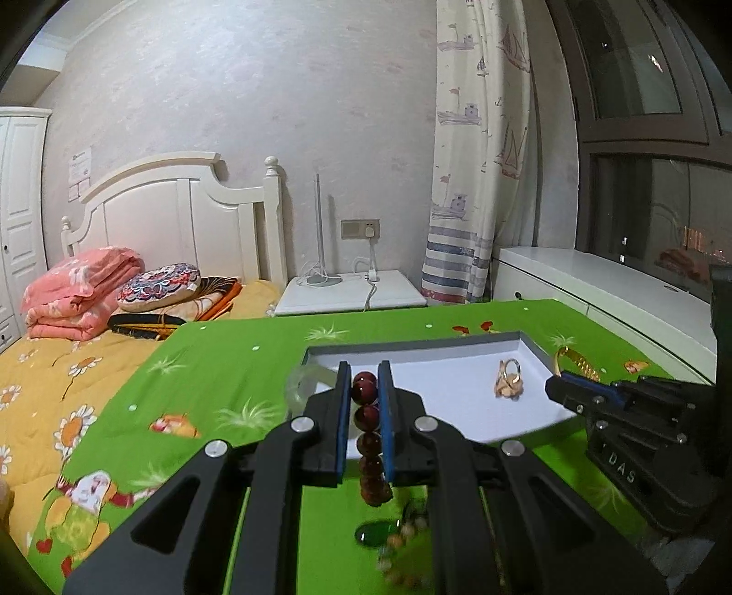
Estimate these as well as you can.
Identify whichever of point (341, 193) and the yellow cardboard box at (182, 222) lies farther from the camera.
No yellow cardboard box in view, so I can't say.

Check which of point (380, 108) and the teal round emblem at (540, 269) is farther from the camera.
I can't spot any teal round emblem.

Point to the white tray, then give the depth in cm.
(458, 394), 28.4 centimetres

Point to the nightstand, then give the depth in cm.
(352, 293), 104.6 centimetres

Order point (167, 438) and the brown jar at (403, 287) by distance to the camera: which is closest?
The camera can't see the brown jar from here.

